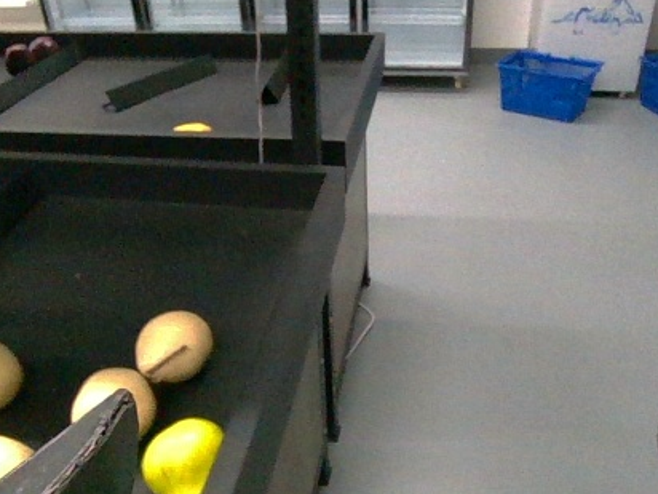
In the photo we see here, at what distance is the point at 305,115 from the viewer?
3.118 feet

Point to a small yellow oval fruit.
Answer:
[192, 130]

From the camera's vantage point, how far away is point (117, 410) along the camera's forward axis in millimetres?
92

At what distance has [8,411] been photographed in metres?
0.67

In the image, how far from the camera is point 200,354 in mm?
707

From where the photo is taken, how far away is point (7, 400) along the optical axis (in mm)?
689

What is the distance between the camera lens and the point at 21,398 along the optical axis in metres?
0.69

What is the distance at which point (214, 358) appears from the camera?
73.8 cm
